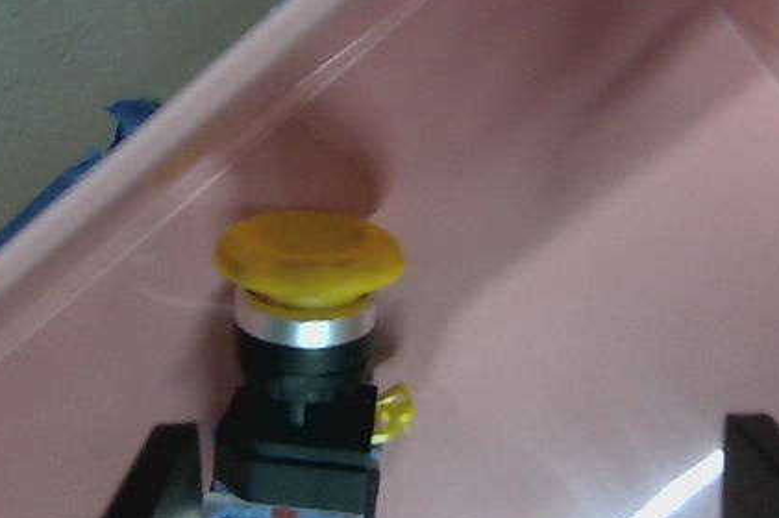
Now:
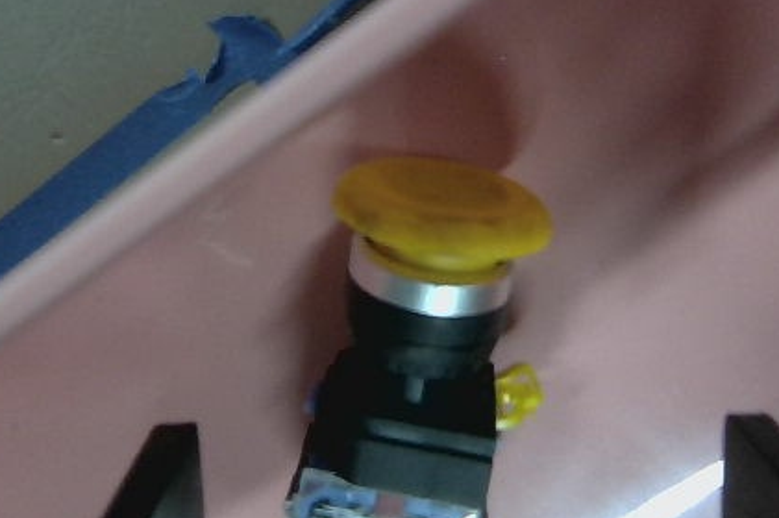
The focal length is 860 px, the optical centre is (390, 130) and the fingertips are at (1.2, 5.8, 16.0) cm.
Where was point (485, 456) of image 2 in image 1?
[365, 467]
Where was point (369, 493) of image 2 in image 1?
[265, 508]
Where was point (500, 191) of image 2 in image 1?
[359, 235]
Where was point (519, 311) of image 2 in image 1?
[396, 337]
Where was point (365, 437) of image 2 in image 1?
[256, 459]
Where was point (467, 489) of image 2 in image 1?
[350, 498]
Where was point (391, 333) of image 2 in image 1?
[271, 367]
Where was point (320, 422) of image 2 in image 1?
[219, 451]
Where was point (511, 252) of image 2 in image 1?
[367, 286]
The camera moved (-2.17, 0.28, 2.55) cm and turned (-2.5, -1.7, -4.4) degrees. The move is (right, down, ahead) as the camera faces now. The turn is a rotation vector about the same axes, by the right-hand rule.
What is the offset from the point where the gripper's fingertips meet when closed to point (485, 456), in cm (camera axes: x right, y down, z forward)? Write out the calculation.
Match in image 1: (365, 467)
Lens distortion: small
With the camera's turn undone = (365, 467) rotated by (2.5, 1.7, 4.4) degrees = (367, 422)
Disparity in x = 367 - 485 = -118 px
Pixels from centre = 367 - 390 = -23 px
Depth = (focal length * move right - pixels from centre * move ahead) / disparity = (860 * (-2.17) - (-23) * 2.55) / (-118) = (-1866.2 - (-58.65)) / (-118) = -1807.55 / (-118) = 15.3 cm
Right of the camera = (x - centre x) * depth / focal length = (485 - 390) * 15.3 / 860 = 1.7 cm
Down from the camera = (y - centre y) * depth / focal length = (456 - 130) * 15.3 / 860 = 5.8 cm
Offset = (right, down, depth) - fingertips = (1.7, 5.8, 15.3) - (1.2, 5.8, 16.0) = (0.5, 0.0, -0.7) cm
If I closed now, would that point be between the fingertips? yes
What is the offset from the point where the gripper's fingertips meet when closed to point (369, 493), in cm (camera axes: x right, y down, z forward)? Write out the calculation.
Match in image 1: (265, 508)
Lens distortion: small
With the camera's turn undone = (265, 508) rotated by (2.5, 1.7, 4.4) degrees = (266, 453)
Disparity in x = 266 - 369 = -103 px
Pixels from centre = 266 - 390 = -124 px
Depth = (focal length * move right - pixels from centre * move ahead) / disparity = (860 * (-2.17) - (-124) * 2.55) / (-103) = (-1866.2 - (-316.2)) / (-103) = -1550 / (-103) = 15.0 cm
Right of the camera = (x - centre x) * depth / focal length = (369 - 390) * 15.0 / 860 = -0.4 cm
Down from the camera = (y - centre y) * depth / focal length = (493 - 130) * 15.0 / 860 = 6.3 cm
Offset = (right, down, depth) - fingertips = (-0.4, 6.3, 15.0) - (1.2, 5.8, 16.0) = (-1.6, 0.5, -1.0) cm
If I closed now, would that point be between the fingertips? yes
